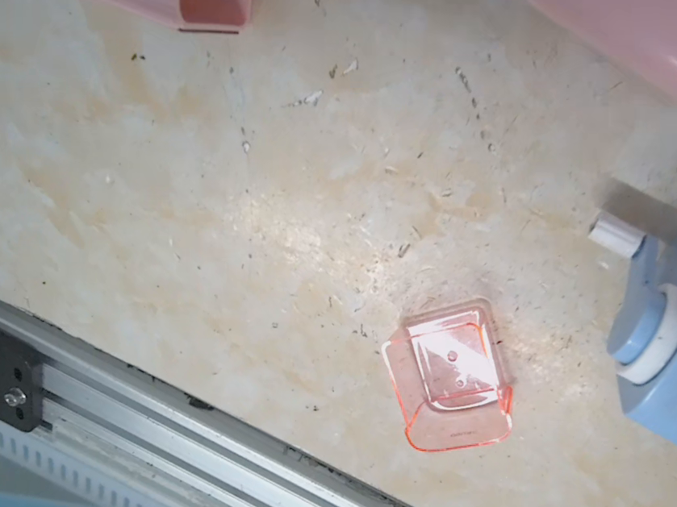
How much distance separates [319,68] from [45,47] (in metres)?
0.144

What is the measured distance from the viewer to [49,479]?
428mm

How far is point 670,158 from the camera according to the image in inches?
8.72

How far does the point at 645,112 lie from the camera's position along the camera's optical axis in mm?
221

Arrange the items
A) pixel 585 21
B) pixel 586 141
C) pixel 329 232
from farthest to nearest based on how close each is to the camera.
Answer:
pixel 329 232 → pixel 586 141 → pixel 585 21

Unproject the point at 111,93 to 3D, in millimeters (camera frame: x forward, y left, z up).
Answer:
(304, 112, 71)

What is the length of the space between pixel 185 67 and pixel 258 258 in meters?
0.090

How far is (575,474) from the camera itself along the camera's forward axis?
0.280m

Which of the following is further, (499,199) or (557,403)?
(557,403)

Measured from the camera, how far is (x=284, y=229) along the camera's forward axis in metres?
0.294

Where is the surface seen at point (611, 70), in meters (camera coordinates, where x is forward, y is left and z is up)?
(0.221, -0.109, 0.066)

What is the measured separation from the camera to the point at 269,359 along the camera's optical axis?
0.326 metres

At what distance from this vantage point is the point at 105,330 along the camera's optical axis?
1.189ft

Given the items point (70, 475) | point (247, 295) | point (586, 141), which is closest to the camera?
point (586, 141)

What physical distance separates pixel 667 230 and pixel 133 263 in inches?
11.18

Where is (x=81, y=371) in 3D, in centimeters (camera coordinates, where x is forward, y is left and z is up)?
(37.7, 17.2, -7.7)

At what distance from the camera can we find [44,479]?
0.430 m

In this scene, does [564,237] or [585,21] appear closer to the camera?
[585,21]

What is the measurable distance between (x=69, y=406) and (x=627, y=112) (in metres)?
0.386

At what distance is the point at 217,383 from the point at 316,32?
19.9 cm

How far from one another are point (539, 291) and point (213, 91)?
0.591 ft

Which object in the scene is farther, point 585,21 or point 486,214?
point 486,214

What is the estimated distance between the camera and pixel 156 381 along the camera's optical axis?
1.219 ft
